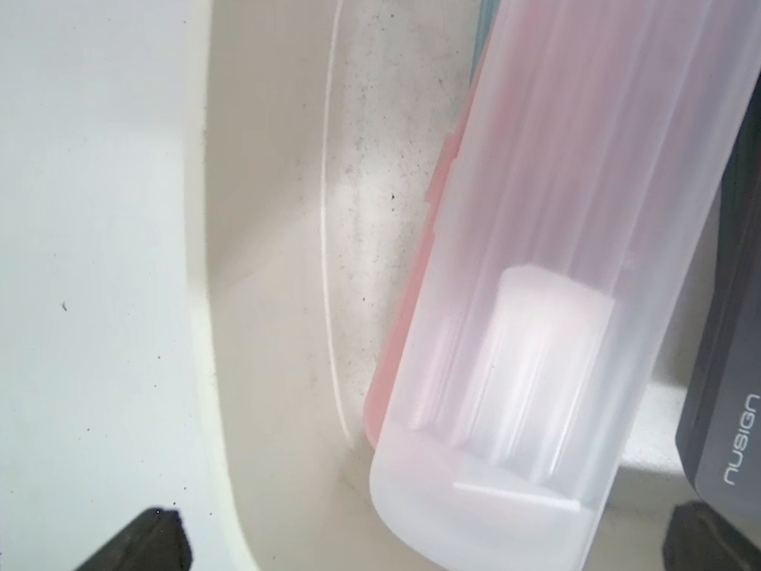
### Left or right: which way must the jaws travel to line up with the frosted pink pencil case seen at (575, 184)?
Right

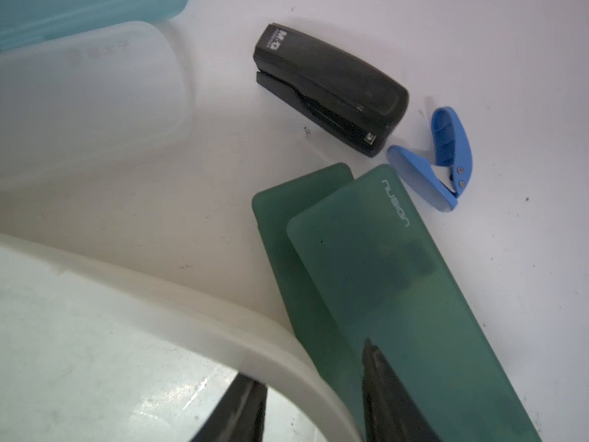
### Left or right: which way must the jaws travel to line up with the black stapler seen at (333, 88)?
Right

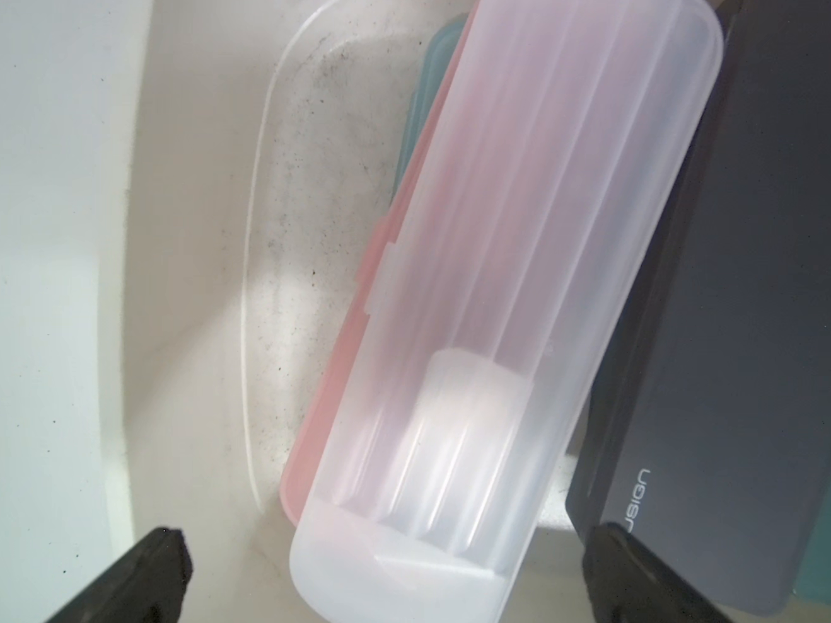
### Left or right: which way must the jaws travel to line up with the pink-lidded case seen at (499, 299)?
Right

